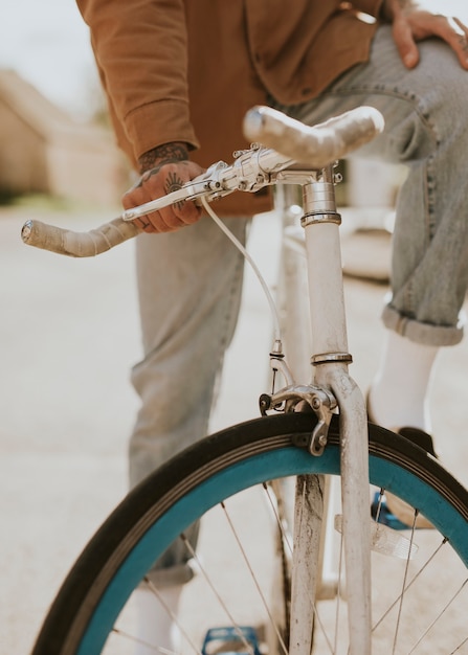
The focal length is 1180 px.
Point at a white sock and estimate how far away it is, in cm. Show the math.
Location: (402, 384)
Edges: (397, 429), (408, 339)
Size in the image = sqrt((408 - 397)^2 + (429 - 339)^2) = 91 px
True size: about 13.1 cm
Distance from the camera = focal length * true size / size in the image = 1180 * 13.1 / 91 = 169.9 cm
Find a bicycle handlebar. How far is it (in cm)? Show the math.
Location: (231, 176)
Edges: (30, 245), (379, 113)
Size in the image = sqrt((379 - 30)^2 + (245 - 113)^2) = 373 px
True size: about 39.3 cm
Distance from the camera = focal length * true size / size in the image = 1180 * 39.3 / 373 = 124.3 cm
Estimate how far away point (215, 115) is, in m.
1.739
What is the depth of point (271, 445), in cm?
125.0
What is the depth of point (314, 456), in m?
1.275
